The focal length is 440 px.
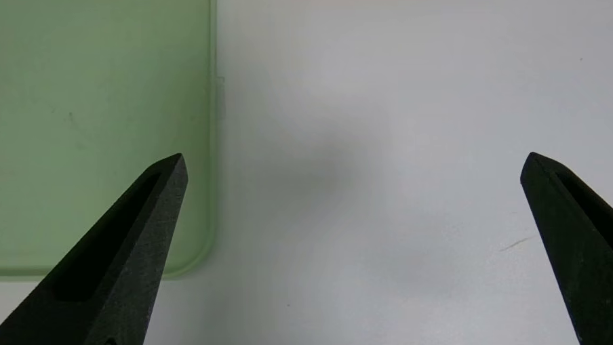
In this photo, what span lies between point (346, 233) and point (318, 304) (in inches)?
1.99

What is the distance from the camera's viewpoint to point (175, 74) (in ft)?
1.045

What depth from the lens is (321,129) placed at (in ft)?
1.006

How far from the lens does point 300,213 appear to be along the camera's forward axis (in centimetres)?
29.9

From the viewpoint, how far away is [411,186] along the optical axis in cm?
29.6

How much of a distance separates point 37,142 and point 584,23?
0.396 metres

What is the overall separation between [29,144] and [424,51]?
0.290 meters

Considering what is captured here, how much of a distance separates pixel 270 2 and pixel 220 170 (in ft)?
0.419

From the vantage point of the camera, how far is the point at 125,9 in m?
0.329

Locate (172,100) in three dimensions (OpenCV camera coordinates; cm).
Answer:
(-9.5, -5.1, 31.6)

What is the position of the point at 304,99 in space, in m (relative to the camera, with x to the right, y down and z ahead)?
(-0.001, -0.051, 0.311)

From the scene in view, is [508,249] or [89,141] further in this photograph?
[89,141]

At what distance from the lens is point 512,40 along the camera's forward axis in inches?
12.03

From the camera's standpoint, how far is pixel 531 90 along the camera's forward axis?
0.299m

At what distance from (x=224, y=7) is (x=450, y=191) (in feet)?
0.682

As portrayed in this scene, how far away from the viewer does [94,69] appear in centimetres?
32.4

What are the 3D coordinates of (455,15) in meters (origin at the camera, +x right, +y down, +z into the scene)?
(0.105, -0.111, 0.311)

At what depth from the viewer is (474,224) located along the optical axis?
0.289m

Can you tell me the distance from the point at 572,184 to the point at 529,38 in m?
0.244

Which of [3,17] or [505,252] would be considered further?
[3,17]

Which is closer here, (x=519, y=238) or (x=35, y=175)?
(x=519, y=238)
